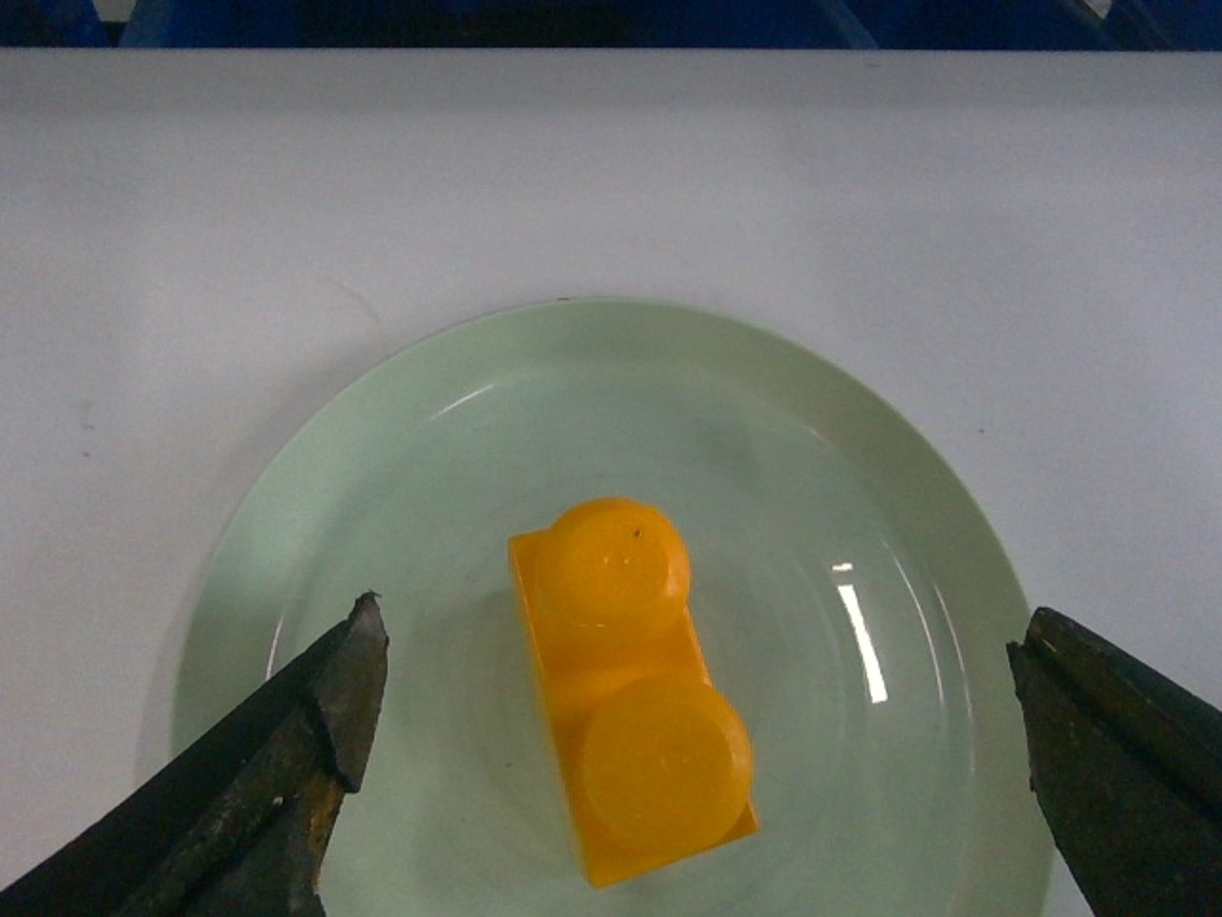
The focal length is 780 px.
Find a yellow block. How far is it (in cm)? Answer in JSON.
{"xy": [632, 696], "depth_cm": 12.2}
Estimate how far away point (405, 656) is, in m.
0.172
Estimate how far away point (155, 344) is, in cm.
19.9
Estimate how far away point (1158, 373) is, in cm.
24.5
